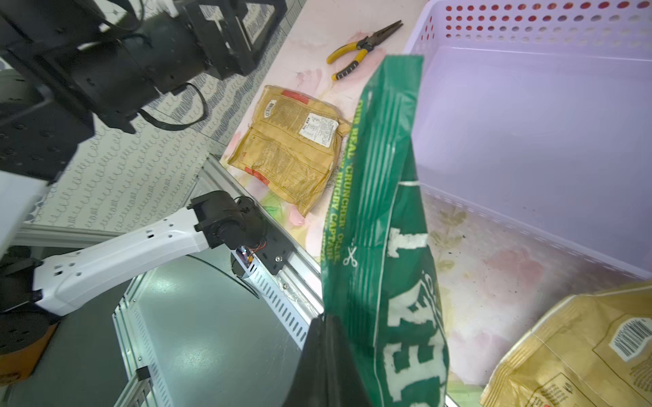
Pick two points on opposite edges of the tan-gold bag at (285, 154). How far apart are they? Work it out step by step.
Actual size: about 20.3 cm
Opposite edges: (269, 187), (314, 99)
Size in pixels = sqrt((314 - 269)^2 + (187 - 99)^2) = 99 px
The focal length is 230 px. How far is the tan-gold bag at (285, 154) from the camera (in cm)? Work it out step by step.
Depth = focal length * actual size / size in pixels = 230 * 20.3 / 99 = 47.2 cm
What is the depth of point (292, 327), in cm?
42.1
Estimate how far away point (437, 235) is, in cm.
33.9
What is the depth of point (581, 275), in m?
0.261
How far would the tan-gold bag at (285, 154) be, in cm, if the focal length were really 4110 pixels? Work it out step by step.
Depth = focal length * actual size / size in pixels = 4110 * 20.3 / 99 = 842.8 cm
